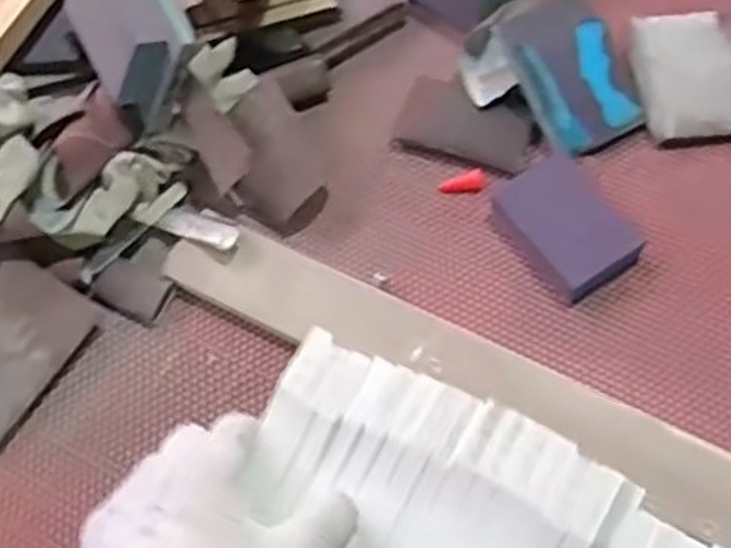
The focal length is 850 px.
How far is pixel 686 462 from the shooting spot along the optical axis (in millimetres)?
530

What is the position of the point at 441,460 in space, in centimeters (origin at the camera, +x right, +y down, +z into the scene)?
(3.9, 9.5, 43.0)

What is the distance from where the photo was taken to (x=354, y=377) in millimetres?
445

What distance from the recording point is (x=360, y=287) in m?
0.604

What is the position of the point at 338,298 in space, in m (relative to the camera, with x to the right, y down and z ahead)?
(-0.019, 0.017, 0.603)

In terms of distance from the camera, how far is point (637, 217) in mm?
641

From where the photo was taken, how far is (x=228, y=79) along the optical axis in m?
0.689

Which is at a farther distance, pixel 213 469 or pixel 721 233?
pixel 721 233

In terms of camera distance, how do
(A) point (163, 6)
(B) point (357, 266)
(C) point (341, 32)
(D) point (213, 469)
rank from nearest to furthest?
(D) point (213, 469)
(A) point (163, 6)
(B) point (357, 266)
(C) point (341, 32)

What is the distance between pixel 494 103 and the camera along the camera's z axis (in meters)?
0.678

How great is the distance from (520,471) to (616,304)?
24.0 cm

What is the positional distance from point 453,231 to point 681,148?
7.53 inches

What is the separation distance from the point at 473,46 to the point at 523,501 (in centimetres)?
42.1

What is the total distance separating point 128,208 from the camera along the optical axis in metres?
0.657

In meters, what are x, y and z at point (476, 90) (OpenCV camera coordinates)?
(0.091, -0.151, 0.691)

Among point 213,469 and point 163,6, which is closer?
point 213,469

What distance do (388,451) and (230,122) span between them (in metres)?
0.290

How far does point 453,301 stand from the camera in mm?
635

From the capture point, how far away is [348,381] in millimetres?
446

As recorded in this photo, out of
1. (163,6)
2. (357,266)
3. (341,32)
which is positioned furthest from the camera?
(341,32)

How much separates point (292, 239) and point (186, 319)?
10.2 cm

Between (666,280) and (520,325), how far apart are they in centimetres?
11.2

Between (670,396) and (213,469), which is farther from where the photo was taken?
(670,396)
